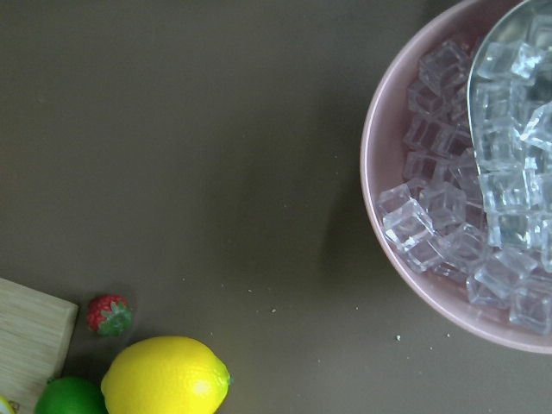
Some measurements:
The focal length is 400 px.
Between pixel [337, 392] and pixel [485, 171], the one more in the foreground is pixel [485, 171].
The z-distance from the camera to pixel [86, 189] is 345 millimetres.
The distance between the lens and pixel [95, 163] is 345 millimetres.
In the real scene, pixel [28, 306] and pixel [485, 171] are separated by 357 millimetres, point to point.
In camera coordinates, pixel [28, 306] has a depth of 330 millimetres.
The camera sees pixel [183, 43] at a depth of 343 millimetres.
The Euclidean distance from pixel [86, 189] to pixel [183, 43] measures 151 millimetres.
Pixel [178, 55] sits 343 millimetres from the camera.
